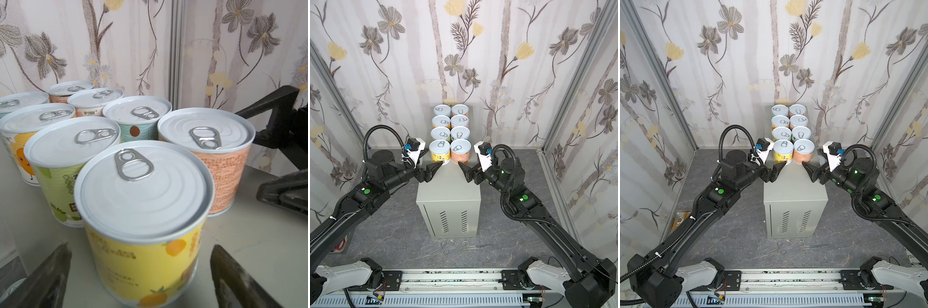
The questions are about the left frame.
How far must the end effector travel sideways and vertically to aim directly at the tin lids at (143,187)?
right: 3 mm, then up: 31 mm

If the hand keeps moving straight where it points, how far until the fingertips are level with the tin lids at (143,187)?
about 13 mm

